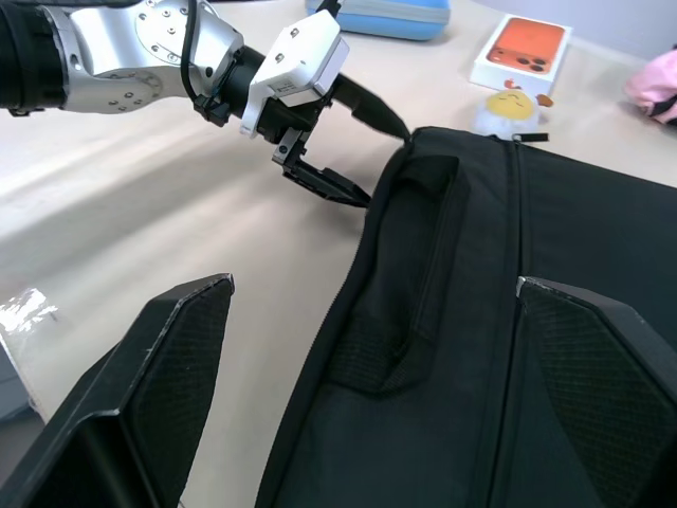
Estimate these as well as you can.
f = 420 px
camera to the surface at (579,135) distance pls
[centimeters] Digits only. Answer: 42.0
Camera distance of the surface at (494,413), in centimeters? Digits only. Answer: 19.6
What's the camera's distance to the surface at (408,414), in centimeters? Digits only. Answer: 19.5
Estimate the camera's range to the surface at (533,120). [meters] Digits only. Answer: 0.391
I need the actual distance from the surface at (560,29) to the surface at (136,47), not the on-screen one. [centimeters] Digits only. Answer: 55.7
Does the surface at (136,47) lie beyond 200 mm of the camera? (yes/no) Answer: yes
